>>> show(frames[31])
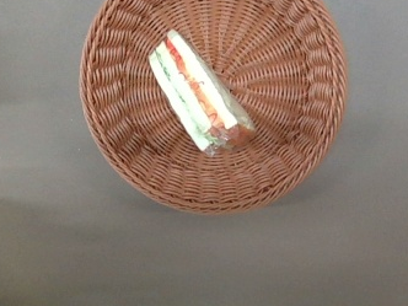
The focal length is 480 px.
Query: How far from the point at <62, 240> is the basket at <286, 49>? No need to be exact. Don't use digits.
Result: thirty-eight centimetres
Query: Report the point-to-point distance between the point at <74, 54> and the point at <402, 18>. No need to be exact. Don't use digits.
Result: thirty-nine centimetres
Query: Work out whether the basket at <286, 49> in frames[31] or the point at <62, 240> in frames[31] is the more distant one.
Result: the point at <62, 240> in frames[31]
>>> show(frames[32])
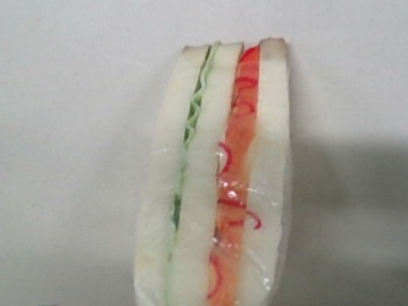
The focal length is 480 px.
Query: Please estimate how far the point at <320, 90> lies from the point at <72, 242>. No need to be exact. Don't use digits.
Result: fourteen centimetres
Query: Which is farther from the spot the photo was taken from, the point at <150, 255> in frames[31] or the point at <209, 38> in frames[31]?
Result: the point at <150, 255> in frames[31]
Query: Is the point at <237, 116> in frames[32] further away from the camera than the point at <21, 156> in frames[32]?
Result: no
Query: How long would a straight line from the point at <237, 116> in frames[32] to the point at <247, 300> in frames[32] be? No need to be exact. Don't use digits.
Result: six centimetres
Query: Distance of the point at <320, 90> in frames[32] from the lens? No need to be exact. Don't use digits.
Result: twenty-one centimetres
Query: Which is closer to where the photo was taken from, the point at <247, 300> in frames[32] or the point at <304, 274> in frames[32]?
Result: the point at <247, 300> in frames[32]
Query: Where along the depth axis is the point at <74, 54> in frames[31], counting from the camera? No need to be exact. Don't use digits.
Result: fifty-eight centimetres
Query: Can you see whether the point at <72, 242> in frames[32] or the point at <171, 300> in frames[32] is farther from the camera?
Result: the point at <72, 242> in frames[32]
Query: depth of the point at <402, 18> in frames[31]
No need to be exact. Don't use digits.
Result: fifty-four centimetres
